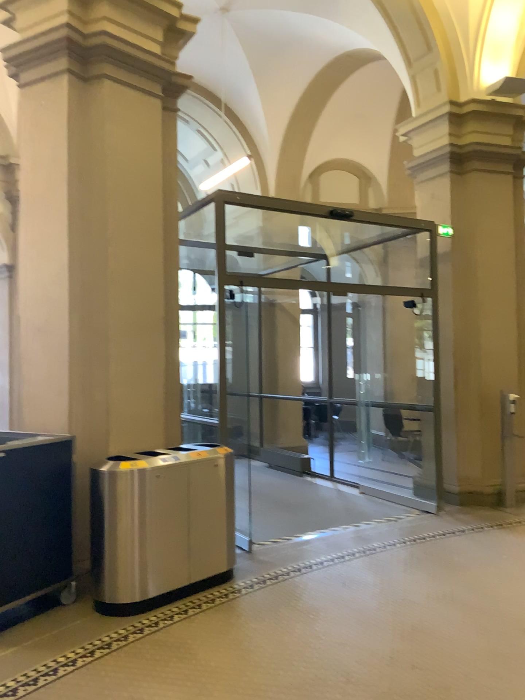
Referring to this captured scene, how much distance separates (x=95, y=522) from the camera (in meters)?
4.45

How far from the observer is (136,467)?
157 inches

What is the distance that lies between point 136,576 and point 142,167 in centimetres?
318

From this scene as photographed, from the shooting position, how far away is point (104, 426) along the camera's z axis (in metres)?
4.50

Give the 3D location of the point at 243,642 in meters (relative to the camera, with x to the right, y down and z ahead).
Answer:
(-0.11, 1.78, 3.45)

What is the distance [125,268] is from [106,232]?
315 mm

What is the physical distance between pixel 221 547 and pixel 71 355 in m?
1.89

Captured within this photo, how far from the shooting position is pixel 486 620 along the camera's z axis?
374 cm

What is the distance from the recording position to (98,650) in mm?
3422

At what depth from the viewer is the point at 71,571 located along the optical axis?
13.9ft

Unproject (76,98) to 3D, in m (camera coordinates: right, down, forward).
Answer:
(-1.46, -1.92, 4.59)

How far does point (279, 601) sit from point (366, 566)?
39.4 inches

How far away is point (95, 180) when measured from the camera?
4.55 metres

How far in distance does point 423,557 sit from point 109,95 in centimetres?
464

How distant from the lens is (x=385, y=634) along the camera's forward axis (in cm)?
353

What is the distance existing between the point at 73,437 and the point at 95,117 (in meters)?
2.51

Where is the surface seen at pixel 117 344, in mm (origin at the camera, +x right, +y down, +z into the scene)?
(-1142, 17, 4629)

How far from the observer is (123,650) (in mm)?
3412
